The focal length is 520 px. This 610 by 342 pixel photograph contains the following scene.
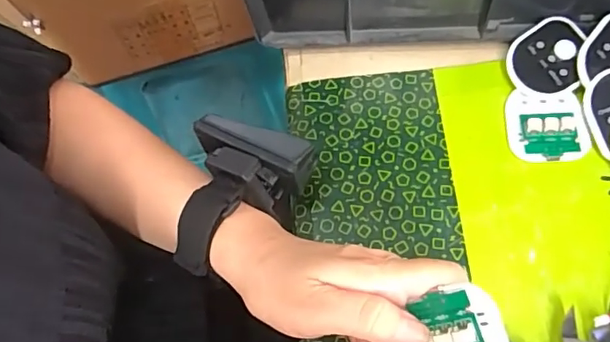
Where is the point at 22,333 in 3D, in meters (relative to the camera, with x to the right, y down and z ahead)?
(-0.099, 0.058, 0.187)

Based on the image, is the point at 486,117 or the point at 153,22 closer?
the point at 486,117

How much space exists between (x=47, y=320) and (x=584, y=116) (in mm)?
318

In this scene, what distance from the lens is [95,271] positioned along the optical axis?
228mm

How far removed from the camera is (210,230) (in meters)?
0.283

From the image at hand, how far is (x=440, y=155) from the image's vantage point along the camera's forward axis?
1.116 ft

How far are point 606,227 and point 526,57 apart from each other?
12.3cm

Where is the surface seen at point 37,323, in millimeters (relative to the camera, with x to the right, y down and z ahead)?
(-97, 55, 191)

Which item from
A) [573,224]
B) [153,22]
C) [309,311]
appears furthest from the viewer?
[153,22]

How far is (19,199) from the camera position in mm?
209

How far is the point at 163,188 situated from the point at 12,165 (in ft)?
0.332

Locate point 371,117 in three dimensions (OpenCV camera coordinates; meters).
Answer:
(0.046, -0.037, 0.357)

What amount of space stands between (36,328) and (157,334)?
131 millimetres

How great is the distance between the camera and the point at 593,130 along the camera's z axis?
326mm

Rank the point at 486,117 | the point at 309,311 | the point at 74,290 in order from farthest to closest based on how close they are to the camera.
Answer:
the point at 486,117, the point at 309,311, the point at 74,290

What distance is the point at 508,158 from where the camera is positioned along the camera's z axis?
1.090 feet

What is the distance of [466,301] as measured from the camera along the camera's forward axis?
22.6 centimetres

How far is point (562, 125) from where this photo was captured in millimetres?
328

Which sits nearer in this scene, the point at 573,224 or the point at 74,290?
the point at 74,290

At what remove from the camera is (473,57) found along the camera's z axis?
36.8 cm

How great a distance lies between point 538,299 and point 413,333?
0.107 meters

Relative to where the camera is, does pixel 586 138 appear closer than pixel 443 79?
Yes

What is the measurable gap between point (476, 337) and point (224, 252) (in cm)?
13.3
